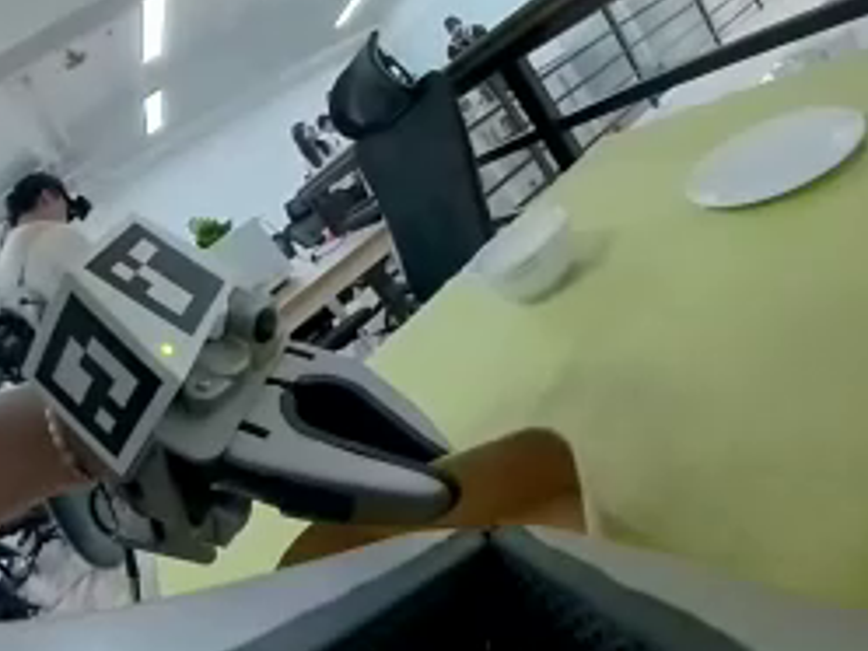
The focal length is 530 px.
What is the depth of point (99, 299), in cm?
17.3
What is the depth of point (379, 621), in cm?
6.9
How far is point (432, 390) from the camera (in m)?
0.417
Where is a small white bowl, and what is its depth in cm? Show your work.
Location: (523, 264)
Endpoints: (493, 288), (569, 227)
Apparent span = √((569 - 493)² + (288 - 227)²) = 97 px
Real span ≈ 8.0 cm
Depth = focal length · real span / apparent span = 530 · 8.0 / 97 = 43.7 cm
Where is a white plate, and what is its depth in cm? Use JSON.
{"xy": [789, 152], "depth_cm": 38.6}
